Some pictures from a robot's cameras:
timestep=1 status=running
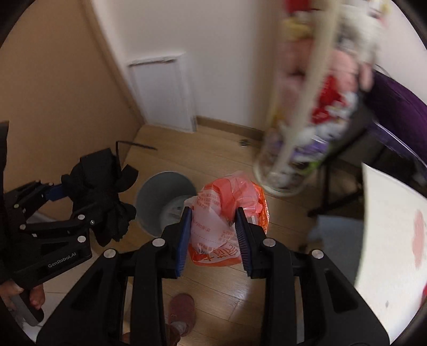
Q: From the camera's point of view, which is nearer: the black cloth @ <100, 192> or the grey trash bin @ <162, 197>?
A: the black cloth
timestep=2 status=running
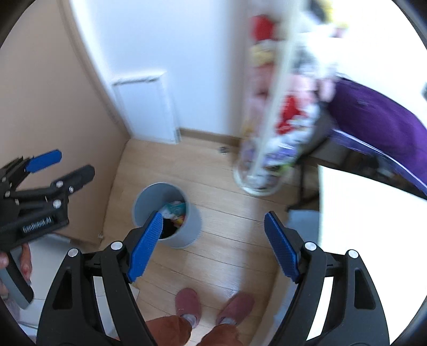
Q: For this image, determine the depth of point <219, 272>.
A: about 66.1 cm
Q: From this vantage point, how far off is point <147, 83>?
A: about 71.5 cm
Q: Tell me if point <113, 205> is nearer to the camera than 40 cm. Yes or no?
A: no
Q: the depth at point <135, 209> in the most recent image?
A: about 55.3 cm
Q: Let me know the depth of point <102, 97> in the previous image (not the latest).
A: about 63.5 cm
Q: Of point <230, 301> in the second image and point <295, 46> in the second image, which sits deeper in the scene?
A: point <230, 301> in the second image
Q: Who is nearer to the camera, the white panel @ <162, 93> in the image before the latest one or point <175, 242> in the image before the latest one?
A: point <175, 242> in the image before the latest one
